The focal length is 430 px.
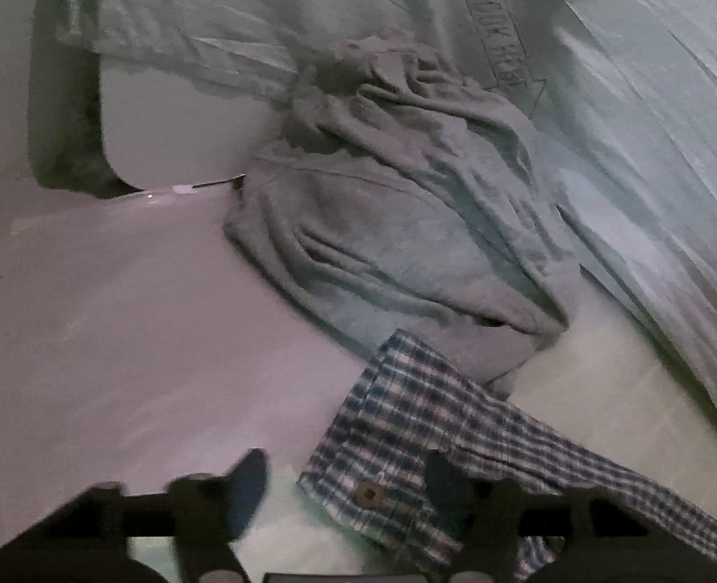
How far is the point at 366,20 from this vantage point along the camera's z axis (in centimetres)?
28.9

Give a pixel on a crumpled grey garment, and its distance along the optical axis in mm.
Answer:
(404, 212), 240 mm

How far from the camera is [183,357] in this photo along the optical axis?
197 millimetres

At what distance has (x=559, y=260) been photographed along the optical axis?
0.30m

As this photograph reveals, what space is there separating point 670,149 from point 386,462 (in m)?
0.36

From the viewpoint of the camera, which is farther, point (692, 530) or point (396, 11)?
point (396, 11)

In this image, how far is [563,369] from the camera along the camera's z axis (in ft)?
0.89

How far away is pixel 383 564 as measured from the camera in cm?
15.1

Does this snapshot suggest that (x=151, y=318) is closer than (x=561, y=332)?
Yes

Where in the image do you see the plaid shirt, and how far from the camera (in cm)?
(404, 428), 19.0 cm

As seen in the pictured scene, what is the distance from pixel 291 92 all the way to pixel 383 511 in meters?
0.29

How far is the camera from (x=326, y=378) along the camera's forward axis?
210 millimetres

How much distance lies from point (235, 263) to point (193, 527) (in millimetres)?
197

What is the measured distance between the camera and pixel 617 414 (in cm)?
25.4

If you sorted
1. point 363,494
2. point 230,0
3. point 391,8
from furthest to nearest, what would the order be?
point 391,8
point 230,0
point 363,494

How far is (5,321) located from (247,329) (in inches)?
5.80

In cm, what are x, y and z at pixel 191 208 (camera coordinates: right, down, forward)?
(-11.7, -6.1, 27.7)

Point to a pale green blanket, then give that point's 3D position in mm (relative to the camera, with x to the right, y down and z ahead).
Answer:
(688,144), at (291, -144, 273)

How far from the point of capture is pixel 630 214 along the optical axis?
33.1 cm

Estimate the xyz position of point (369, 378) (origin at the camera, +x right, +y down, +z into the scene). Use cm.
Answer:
(0.5, 4.2, 20.2)
